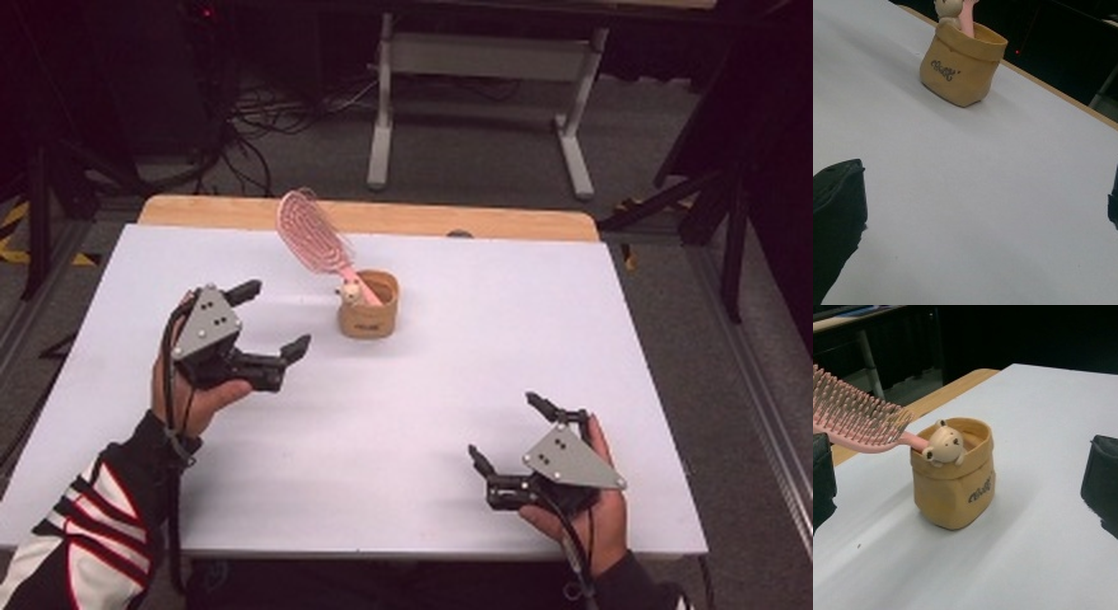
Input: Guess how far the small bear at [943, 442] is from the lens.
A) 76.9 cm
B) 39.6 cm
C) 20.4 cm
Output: C)
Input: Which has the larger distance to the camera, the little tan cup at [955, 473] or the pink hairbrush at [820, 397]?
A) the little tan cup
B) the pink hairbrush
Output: A)
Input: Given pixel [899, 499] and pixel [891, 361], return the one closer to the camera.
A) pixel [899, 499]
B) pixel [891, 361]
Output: A)
